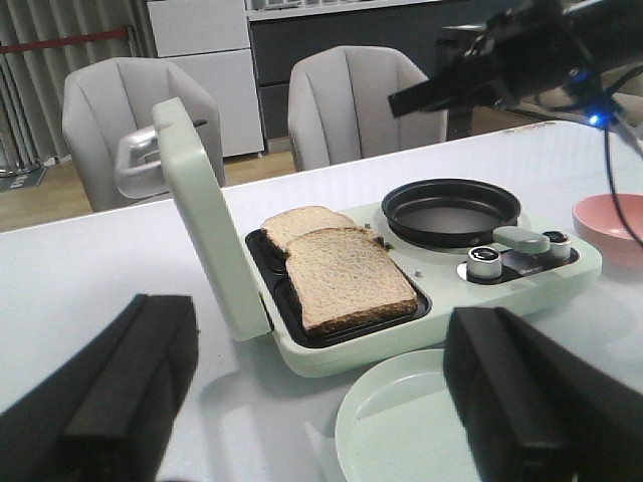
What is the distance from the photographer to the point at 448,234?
0.539 m

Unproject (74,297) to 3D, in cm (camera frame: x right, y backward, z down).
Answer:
(-31.5, -63.1, 10.0)

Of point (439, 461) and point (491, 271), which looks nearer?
point (439, 461)

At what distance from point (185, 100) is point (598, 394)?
1.718 metres

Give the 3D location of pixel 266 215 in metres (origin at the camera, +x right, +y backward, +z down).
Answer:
(-0.091, -0.805, -0.006)

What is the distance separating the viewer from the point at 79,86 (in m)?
1.542

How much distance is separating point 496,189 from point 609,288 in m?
0.172

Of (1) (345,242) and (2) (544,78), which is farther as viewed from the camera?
(1) (345,242)

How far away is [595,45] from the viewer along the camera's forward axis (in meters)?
0.355

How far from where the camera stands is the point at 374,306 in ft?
1.435

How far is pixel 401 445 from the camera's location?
1.280 ft

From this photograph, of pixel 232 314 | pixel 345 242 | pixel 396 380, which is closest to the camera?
pixel 232 314

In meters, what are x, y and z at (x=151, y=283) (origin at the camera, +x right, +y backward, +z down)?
(-0.223, -0.646, 0.085)

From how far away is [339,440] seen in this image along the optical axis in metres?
0.379

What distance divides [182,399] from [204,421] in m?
0.368

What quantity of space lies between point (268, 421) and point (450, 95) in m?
0.315

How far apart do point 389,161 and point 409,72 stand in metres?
0.559

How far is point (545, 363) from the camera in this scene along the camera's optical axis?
0.083m

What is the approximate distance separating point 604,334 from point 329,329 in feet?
0.914

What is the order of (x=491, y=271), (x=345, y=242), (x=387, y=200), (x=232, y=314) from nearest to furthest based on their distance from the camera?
(x=232, y=314) < (x=491, y=271) < (x=345, y=242) < (x=387, y=200)

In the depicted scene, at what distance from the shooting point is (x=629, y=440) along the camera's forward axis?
2.48 inches

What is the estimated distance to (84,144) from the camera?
4.937 feet
